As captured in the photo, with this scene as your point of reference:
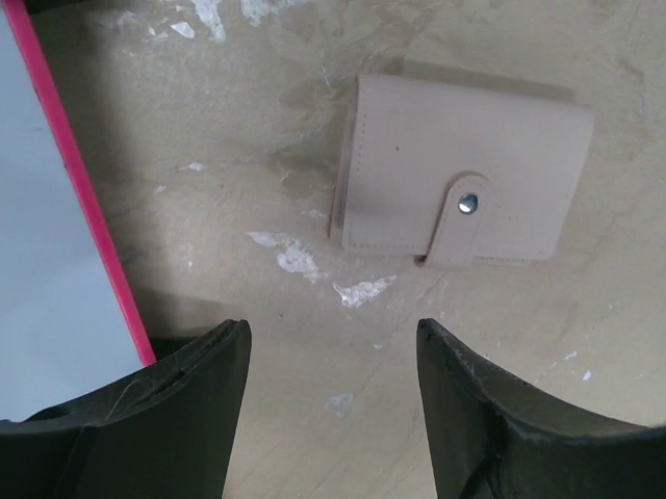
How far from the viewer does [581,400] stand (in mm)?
269

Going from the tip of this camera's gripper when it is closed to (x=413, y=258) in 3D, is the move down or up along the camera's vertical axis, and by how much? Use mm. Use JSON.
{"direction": "up", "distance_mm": 22}

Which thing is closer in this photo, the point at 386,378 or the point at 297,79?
the point at 297,79

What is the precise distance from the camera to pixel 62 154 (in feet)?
0.502

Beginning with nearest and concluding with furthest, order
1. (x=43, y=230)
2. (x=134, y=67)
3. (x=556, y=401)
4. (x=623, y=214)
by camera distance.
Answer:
(x=556, y=401) < (x=43, y=230) < (x=134, y=67) < (x=623, y=214)

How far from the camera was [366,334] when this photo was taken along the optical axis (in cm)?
23.3

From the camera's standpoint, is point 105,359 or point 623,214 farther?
point 623,214

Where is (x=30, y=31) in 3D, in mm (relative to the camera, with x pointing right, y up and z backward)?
(-91, 66, -139)

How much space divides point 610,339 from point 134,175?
26.7 cm

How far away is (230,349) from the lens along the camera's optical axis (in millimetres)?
123

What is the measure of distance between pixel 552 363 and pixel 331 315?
0.137 metres

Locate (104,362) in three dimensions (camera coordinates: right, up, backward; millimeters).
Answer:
(-91, -45, -183)

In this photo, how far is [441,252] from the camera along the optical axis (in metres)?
0.199

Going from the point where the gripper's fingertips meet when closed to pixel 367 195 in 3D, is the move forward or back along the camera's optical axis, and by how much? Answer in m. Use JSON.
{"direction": "forward", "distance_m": 0.039}

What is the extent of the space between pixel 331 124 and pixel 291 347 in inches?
4.46

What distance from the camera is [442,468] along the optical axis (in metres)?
0.105

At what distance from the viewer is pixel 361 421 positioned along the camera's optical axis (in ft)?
0.838

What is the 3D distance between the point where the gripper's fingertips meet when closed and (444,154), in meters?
0.088

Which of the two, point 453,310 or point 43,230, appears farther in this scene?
point 453,310

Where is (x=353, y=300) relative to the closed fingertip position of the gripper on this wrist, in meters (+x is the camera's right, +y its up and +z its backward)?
(0.011, 0.001, -0.077)

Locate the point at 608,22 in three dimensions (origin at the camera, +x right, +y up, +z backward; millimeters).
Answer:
(119, 98, -186)

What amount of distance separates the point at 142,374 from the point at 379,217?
0.395 feet

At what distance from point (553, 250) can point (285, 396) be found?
157mm

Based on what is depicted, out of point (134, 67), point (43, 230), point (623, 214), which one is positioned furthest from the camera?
point (623, 214)

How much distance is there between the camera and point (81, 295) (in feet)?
0.558

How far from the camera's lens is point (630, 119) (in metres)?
0.203

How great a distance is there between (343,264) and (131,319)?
9.5 cm
